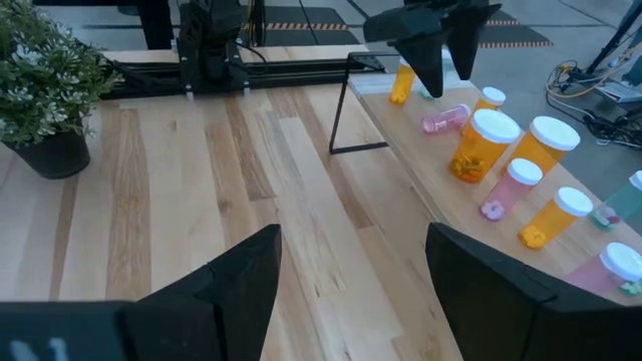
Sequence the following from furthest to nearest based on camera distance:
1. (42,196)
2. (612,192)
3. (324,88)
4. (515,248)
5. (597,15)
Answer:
(597,15), (612,192), (324,88), (42,196), (515,248)

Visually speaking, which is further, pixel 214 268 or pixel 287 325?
pixel 287 325

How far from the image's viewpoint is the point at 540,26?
13.050ft

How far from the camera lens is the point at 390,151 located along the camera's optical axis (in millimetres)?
593

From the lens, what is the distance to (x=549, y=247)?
11.78 inches

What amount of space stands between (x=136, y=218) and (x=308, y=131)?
31.0cm

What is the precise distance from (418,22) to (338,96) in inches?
16.69

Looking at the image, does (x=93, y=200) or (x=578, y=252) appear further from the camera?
(x=93, y=200)

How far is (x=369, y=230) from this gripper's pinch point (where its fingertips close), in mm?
365

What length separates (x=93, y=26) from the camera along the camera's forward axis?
2280 millimetres

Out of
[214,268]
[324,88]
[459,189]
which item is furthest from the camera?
[324,88]

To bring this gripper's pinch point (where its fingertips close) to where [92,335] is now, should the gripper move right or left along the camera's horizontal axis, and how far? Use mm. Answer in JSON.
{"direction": "left", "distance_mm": 36}

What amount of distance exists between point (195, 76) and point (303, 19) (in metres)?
2.894

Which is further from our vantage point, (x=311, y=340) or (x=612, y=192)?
(x=612, y=192)

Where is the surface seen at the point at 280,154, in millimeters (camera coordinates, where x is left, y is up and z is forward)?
(77, 46, 545)

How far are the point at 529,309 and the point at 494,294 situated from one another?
1.0cm

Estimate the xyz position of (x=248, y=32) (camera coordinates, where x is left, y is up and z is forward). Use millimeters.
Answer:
(328, 631, 1358)

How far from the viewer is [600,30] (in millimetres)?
4170

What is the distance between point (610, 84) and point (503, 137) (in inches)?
136.88

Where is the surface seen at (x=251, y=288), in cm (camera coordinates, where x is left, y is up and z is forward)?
(1.7, -2.4, 7.4)

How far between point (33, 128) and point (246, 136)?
11.10 inches

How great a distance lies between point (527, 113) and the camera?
2.546 meters

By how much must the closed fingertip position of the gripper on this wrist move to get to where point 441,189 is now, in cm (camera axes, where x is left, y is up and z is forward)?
(-10.8, 1.2, 22.4)

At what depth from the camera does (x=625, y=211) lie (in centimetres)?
31.0

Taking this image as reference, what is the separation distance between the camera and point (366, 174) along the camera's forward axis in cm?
54.3

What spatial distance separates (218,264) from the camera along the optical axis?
0.244ft

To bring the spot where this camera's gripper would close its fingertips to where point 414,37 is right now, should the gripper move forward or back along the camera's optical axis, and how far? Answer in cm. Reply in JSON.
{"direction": "forward", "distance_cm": 17.8}
